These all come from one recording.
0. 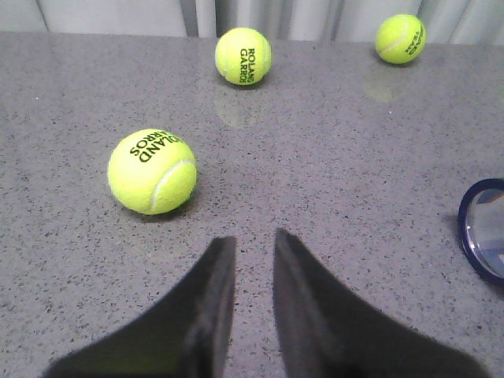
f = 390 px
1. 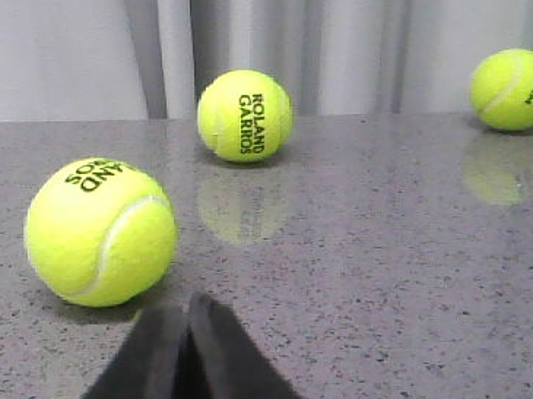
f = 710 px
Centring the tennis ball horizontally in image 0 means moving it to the right.
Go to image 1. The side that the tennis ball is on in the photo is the left.
